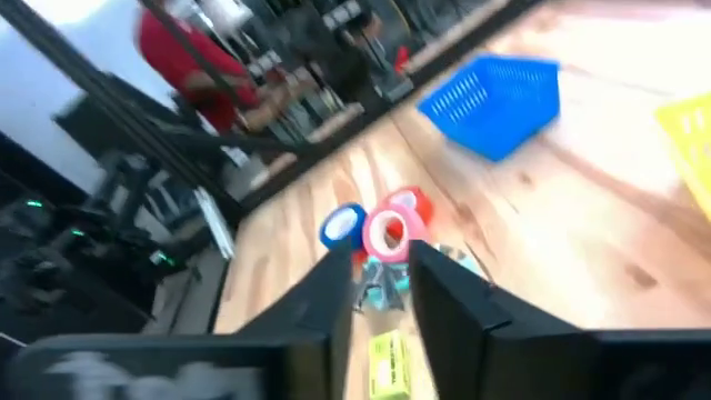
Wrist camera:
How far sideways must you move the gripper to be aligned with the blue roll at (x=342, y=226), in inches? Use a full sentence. The lateral move that lines the hand up with the blue roll at (x=342, y=226) is 1.0 in to the left.
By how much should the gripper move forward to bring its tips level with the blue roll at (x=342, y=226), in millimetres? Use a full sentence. To be level with the blue roll at (x=342, y=226), the gripper must still advance 279 mm.
